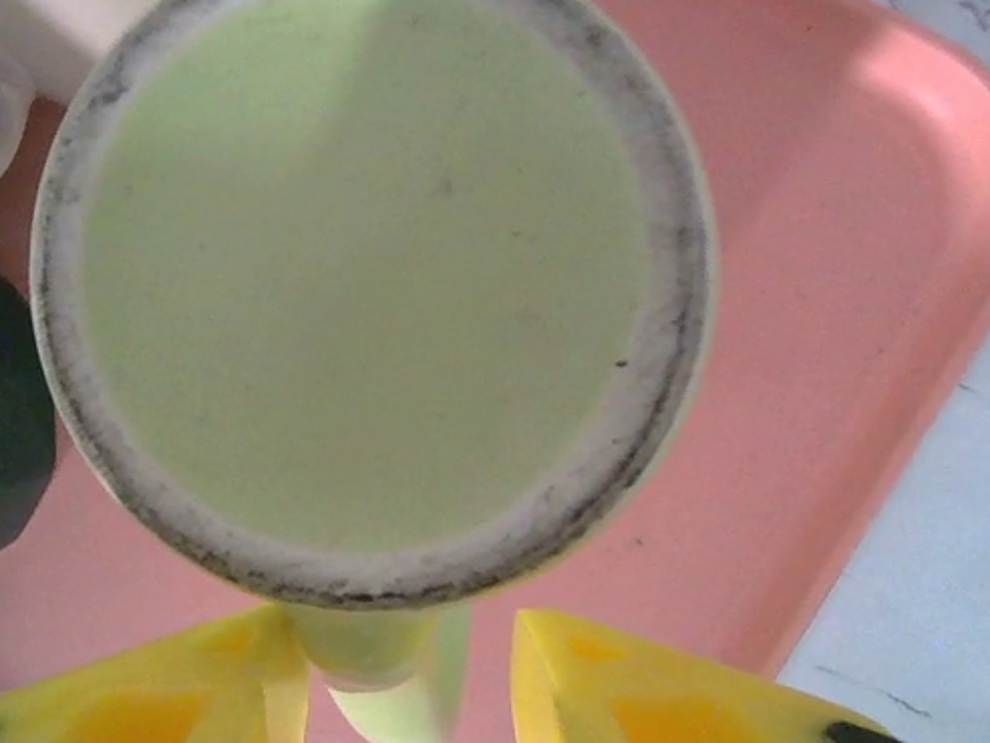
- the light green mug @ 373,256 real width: 2.2 inches
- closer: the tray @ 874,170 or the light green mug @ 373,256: the light green mug
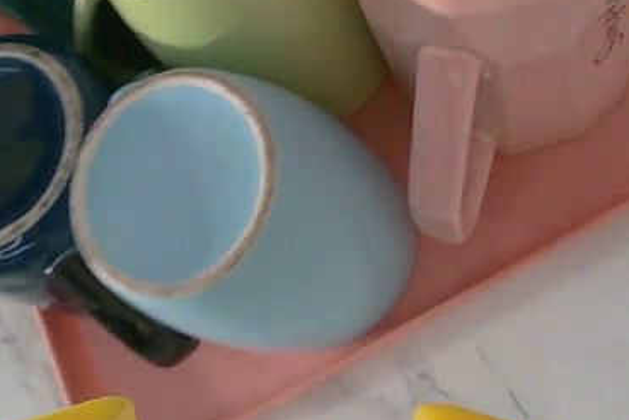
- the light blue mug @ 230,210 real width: 2.7 inches
